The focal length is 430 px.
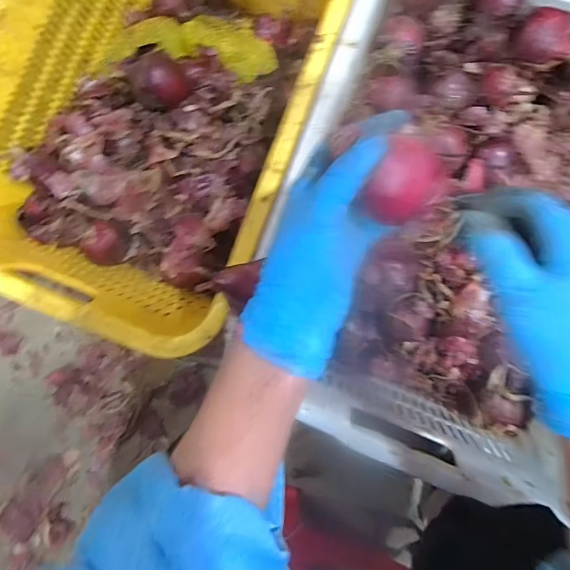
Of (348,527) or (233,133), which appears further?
(348,527)

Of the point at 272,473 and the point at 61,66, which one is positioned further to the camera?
the point at 61,66

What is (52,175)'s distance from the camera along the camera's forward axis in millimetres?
623

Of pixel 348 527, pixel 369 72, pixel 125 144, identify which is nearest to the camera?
pixel 369 72

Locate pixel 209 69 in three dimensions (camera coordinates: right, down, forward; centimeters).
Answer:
(-12.6, -36.5, 66.2)

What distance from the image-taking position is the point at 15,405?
33.95 inches

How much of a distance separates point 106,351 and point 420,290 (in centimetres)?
56.3

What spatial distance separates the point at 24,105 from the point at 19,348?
0.462 metres

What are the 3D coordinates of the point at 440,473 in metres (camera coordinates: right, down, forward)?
(0.160, 0.182, 0.487)

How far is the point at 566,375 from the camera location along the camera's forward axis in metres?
0.247

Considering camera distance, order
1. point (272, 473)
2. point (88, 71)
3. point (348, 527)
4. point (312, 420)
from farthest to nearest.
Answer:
point (348, 527) > point (88, 71) > point (312, 420) > point (272, 473)

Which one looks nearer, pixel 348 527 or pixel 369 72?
pixel 369 72

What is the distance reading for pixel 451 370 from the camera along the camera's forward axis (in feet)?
2.112

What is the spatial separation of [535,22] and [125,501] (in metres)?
0.639

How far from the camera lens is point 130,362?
82.6 centimetres

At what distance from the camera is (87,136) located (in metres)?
0.592

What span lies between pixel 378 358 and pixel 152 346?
33.8 centimetres

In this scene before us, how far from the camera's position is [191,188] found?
654 mm

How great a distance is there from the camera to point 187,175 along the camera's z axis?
0.642 m

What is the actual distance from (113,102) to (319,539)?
31.09 inches

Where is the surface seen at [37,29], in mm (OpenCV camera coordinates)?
(-355, -370, 561)

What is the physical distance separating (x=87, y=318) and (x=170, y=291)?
18.1 cm

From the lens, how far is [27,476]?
0.851 m
